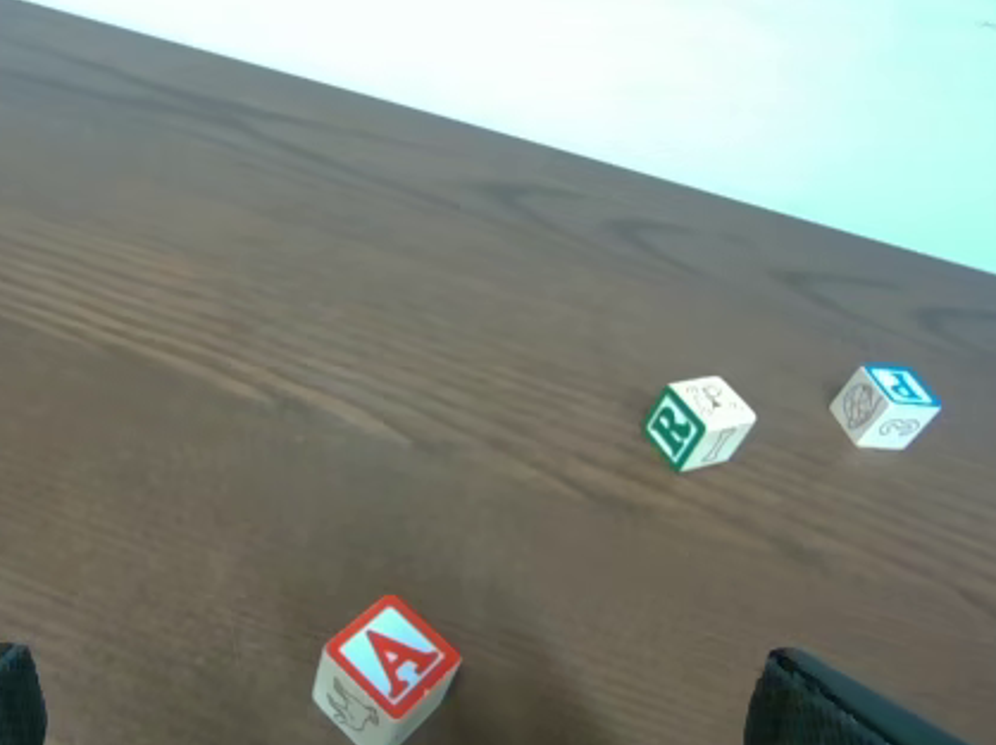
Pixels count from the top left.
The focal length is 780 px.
width of the wooden letter block near (885, 405) in scene (cm)	4.3
the wooden letter block near (885, 405) camera distance (cm)	36.4
